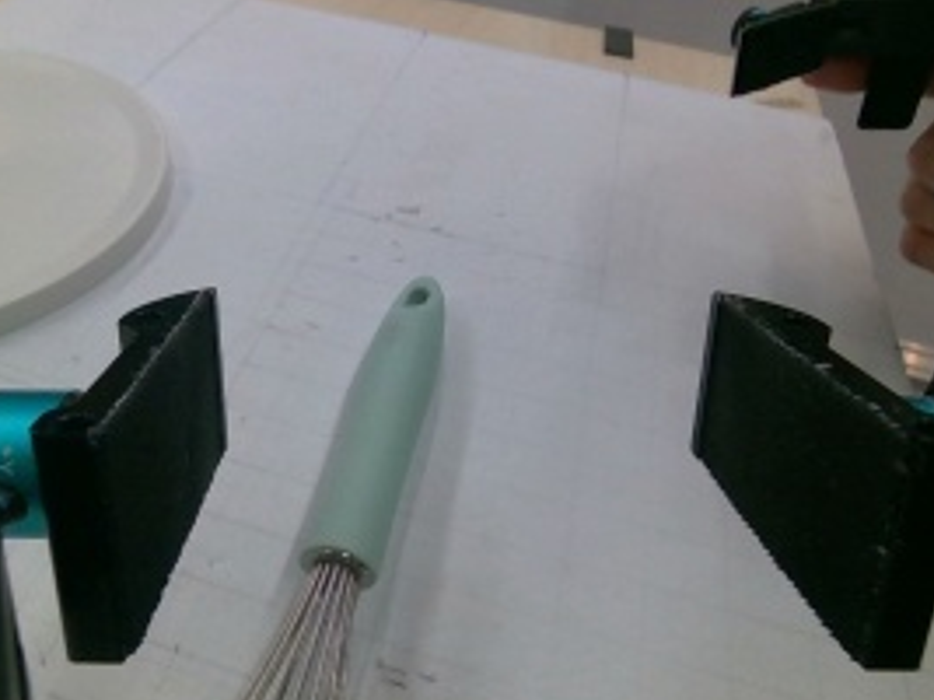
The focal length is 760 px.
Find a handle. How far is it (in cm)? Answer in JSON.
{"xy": [358, 488], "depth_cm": 20.8}
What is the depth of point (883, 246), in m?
1.39
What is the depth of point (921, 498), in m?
0.07
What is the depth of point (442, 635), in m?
0.21
